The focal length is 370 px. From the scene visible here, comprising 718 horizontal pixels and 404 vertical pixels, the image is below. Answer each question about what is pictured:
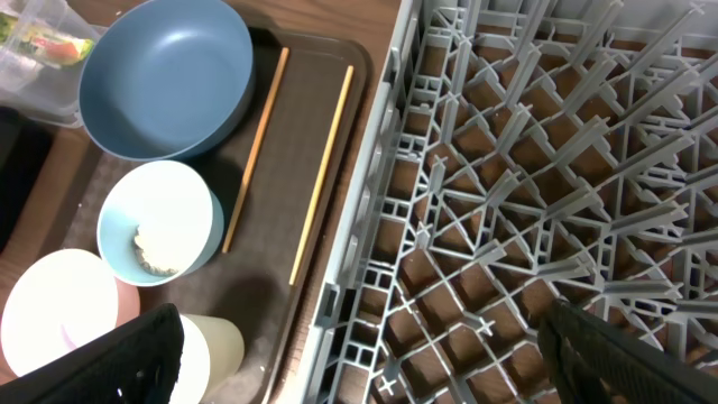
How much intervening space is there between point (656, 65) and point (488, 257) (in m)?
0.26

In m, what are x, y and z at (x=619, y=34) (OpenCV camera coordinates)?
(0.263, -0.166, 0.359)

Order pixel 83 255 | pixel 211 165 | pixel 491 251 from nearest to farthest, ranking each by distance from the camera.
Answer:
pixel 491 251
pixel 83 255
pixel 211 165

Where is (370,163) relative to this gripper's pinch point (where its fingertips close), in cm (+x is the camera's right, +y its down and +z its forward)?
(1.2, -6.3, 18.2)

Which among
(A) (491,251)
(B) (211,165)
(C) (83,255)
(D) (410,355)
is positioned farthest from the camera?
(B) (211,165)

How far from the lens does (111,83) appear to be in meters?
0.41

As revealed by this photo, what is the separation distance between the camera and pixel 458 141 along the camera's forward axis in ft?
1.18

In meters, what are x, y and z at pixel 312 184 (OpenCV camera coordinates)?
(-0.045, -0.016, 0.376)

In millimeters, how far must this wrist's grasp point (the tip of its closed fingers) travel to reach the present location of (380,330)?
242

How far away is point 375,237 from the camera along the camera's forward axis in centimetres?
34.2

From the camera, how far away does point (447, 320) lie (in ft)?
1.06

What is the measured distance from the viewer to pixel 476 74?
364 mm

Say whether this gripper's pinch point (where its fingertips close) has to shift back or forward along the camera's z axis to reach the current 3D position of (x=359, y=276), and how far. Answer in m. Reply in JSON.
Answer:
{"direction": "forward", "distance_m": 0.227}

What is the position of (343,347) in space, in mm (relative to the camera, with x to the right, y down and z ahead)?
(-11, 131, 324)

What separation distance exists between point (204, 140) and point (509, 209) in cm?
29.8

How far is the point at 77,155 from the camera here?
431mm

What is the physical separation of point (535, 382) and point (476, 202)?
16.0 centimetres

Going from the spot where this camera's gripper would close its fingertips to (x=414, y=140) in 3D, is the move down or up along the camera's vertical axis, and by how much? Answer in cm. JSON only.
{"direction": "up", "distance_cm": 9.4}

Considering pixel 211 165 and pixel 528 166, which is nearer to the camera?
pixel 528 166

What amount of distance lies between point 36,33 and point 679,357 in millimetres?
667

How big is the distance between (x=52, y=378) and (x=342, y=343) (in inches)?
11.19

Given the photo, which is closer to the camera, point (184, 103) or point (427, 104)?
point (427, 104)

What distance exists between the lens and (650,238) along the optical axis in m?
0.31

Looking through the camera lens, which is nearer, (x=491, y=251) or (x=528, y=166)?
(x=491, y=251)

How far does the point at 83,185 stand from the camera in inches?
16.39

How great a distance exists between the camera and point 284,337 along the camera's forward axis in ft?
1.11

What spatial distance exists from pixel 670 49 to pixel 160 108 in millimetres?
538
